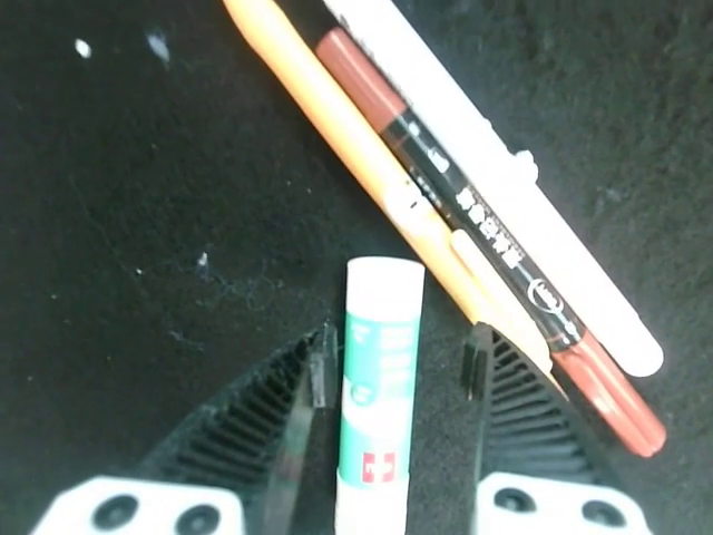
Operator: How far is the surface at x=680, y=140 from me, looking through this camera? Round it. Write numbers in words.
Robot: Six inches.
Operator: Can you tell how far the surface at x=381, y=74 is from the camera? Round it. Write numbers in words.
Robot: Five inches.
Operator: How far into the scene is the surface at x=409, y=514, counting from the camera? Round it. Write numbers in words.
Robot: Seven inches.
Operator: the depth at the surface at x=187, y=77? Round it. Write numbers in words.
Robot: Six inches.
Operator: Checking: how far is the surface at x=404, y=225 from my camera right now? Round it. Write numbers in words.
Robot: Six inches.
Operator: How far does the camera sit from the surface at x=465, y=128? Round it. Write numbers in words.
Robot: Five inches.
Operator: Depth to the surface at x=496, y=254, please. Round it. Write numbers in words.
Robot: Six inches.
